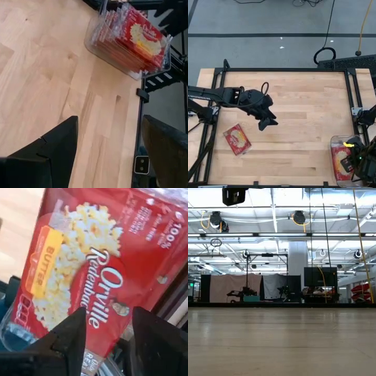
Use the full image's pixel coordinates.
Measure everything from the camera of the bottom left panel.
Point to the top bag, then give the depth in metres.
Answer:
(96, 269), 0.145 metres

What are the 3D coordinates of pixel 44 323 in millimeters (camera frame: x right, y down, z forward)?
(-49, 40, 178)

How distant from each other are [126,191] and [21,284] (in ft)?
0.40

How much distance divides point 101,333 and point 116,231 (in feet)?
0.29

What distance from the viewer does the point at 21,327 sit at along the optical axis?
18.7cm

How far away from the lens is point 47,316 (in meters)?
0.17

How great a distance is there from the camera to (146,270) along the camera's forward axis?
135 millimetres

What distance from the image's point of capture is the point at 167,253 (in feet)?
0.42

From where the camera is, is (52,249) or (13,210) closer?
(52,249)

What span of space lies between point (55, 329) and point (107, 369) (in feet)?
0.63

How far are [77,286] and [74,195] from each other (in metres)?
0.07

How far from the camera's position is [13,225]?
0.25 metres

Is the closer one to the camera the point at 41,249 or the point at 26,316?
the point at 41,249

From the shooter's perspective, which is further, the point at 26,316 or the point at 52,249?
the point at 26,316

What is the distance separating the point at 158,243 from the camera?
128 millimetres

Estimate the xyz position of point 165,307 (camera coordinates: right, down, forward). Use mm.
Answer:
(99, 35, 257)

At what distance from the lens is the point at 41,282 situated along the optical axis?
0.537 feet

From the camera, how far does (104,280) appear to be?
0.479 feet
